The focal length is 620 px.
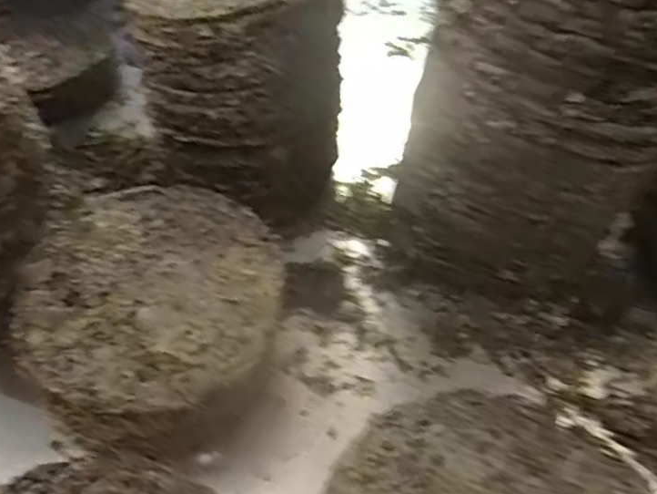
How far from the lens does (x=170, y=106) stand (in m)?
0.584

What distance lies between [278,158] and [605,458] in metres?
0.373

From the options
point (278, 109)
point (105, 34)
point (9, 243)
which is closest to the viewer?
point (9, 243)

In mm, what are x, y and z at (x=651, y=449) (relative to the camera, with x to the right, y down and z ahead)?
(260, 164, 523)

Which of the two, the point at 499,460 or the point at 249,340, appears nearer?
the point at 499,460

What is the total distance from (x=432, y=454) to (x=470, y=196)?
0.210 metres

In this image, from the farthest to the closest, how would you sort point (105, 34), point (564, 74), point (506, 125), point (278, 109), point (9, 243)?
point (105, 34) → point (278, 109) → point (9, 243) → point (506, 125) → point (564, 74)

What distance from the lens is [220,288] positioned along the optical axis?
0.483m

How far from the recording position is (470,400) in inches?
16.73

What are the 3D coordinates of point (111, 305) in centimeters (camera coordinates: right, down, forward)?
(-16.7, 4.5, 46.2)

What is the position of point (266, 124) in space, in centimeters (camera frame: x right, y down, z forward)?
(-5.9, -11.4, 57.6)

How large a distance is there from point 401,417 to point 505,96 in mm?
222

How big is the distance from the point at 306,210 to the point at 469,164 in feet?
0.740

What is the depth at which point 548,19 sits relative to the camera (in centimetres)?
37.6

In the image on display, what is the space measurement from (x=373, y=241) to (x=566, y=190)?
240 millimetres

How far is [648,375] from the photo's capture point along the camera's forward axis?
22.84 inches

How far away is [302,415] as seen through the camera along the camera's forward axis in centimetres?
53.8

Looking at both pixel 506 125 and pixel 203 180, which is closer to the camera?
pixel 506 125

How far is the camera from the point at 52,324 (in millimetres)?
446

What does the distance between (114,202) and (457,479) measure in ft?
1.145

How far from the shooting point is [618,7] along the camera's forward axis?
1.162ft

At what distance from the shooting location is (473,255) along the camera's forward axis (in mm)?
567

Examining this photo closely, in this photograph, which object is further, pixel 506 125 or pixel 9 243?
pixel 9 243
